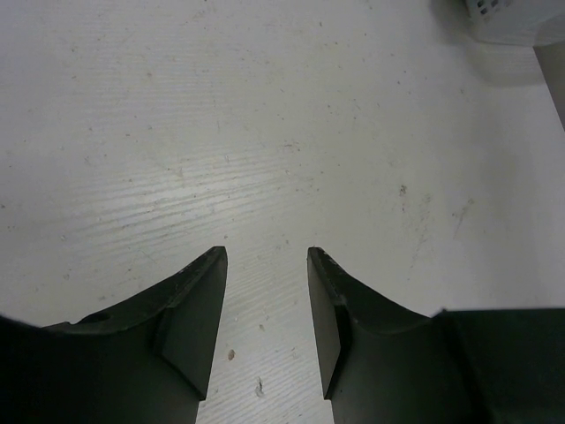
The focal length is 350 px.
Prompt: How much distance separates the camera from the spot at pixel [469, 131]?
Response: 0.375 meters

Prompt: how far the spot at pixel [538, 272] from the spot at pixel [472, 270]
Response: 0.124 meters

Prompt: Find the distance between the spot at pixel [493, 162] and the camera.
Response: 0.387 meters

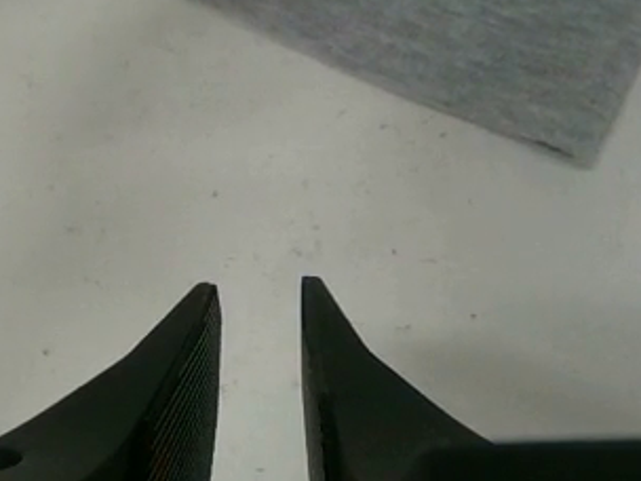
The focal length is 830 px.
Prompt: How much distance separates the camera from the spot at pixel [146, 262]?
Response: 0.279 meters

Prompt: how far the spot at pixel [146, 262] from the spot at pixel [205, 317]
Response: 0.156 meters

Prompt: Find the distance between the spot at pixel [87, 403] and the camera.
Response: 0.092 meters

